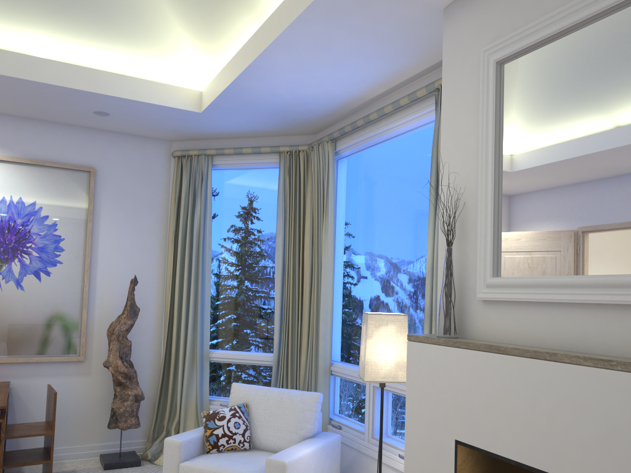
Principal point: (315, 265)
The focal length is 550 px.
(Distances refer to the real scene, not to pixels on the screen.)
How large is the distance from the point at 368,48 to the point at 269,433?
219 centimetres

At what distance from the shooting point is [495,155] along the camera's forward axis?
6.41 ft

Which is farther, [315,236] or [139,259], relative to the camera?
[139,259]

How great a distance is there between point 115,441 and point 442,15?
3687 mm

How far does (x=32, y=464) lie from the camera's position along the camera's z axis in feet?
11.1

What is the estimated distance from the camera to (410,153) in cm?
321

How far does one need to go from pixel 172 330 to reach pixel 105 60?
2.03 meters

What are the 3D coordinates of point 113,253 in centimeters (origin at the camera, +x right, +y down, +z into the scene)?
(-157, -10, 422)

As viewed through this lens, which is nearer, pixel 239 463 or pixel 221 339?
pixel 239 463

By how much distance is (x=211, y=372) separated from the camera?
426 centimetres

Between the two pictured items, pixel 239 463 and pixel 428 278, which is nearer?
pixel 428 278

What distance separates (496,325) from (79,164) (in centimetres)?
341

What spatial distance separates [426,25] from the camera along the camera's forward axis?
8.00ft

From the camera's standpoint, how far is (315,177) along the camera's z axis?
12.9ft

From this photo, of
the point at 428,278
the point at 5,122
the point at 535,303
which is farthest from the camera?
the point at 5,122

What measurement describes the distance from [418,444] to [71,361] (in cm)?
292

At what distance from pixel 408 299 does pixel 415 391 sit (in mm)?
1035

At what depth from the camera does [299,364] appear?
4.01 metres

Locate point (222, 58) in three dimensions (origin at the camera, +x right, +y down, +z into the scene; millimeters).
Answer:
(-596, -1325, 3482)

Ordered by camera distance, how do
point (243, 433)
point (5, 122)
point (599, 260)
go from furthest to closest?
point (5, 122) > point (243, 433) > point (599, 260)

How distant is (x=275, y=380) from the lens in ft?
13.3

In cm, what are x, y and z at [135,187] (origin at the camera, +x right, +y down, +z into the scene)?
(-143, -62, 432)

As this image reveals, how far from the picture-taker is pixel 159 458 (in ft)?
13.2
